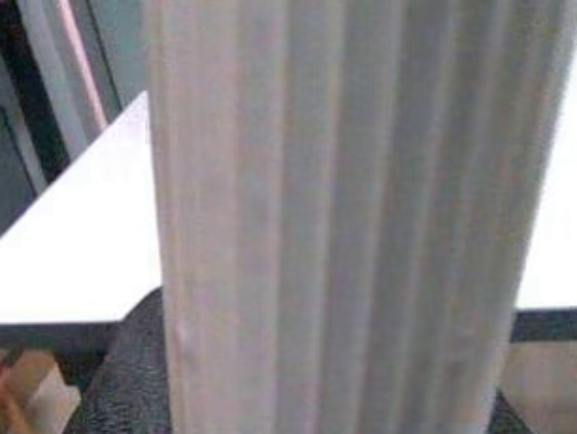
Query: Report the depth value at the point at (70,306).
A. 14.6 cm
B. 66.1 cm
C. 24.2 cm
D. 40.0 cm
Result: D
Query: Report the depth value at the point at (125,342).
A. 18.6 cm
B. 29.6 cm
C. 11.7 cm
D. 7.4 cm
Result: D
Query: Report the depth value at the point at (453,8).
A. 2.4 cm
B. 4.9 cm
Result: B
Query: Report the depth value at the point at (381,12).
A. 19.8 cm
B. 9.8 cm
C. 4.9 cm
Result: C
